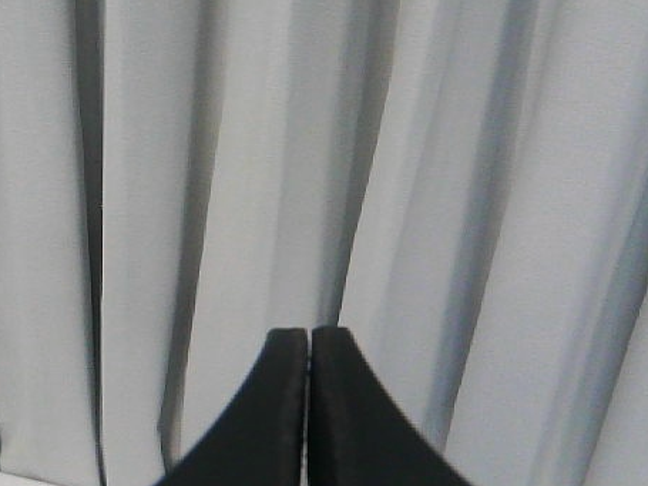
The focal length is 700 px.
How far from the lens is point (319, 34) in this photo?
1.685ft

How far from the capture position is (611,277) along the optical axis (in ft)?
1.86

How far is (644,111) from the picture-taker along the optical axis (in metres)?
0.51

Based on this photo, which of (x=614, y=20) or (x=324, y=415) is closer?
(x=324, y=415)

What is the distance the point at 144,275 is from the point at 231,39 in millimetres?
221

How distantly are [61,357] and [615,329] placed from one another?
498 mm

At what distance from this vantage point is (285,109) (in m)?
0.53

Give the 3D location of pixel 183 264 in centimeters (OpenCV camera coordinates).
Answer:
(-12.7, 1.9, 63.1)

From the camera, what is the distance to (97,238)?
63.8cm

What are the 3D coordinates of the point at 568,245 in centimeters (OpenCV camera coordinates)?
(18.7, 0.2, 54.4)

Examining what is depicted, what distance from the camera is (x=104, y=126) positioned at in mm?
564

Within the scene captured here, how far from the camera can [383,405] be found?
8.8cm

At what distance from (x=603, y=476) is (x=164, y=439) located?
0.41 meters

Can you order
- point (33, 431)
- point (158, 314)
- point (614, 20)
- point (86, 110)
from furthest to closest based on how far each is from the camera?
1. point (33, 431)
2. point (158, 314)
3. point (86, 110)
4. point (614, 20)

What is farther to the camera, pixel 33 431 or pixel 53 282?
pixel 33 431

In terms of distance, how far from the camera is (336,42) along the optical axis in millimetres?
521

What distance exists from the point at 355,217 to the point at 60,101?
0.26 metres

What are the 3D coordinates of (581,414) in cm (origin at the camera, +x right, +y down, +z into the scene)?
(22.2, 14.6, 62.2)

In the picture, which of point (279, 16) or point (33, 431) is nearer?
point (279, 16)

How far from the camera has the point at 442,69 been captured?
512 millimetres

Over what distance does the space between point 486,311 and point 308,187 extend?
177mm

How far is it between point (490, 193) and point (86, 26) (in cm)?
35.5

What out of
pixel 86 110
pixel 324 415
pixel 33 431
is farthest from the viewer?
pixel 33 431
